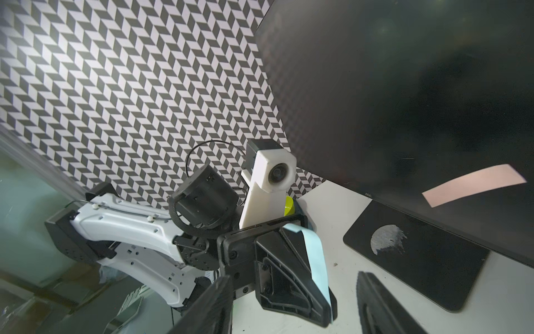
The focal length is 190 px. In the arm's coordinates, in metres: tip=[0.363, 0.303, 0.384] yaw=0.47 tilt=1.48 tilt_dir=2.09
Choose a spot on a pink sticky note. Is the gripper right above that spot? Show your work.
Pink sticky note: pixel (497, 176)
Spot straight below the gripper: (318, 327)
Gap right in the picture ≈ 0.172 m
Gap up in the picture ≈ 0.085 m
Picture right, in the arm's axes = (cos(yaw), sin(yaw)) = (cos(0.47), sin(0.47)) = (0.892, 0.453)
Picture up, in the arm's axes = (-sin(yaw), cos(yaw)) = (-0.453, 0.892)
Move = gap right * picture right + gap up * picture up = 0.172 * (0.892, 0.453) + 0.085 * (-0.453, 0.892) = (0.115, 0.154) m
Goal = tip + move = (0.363, 0.303) + (0.115, 0.154) = (0.478, 0.457) m
Length of the move = sqrt(0.115^2 + 0.154^2) = 0.192 m
Lined up (within 0.02 m)? 0.192 >= 0.02, so no
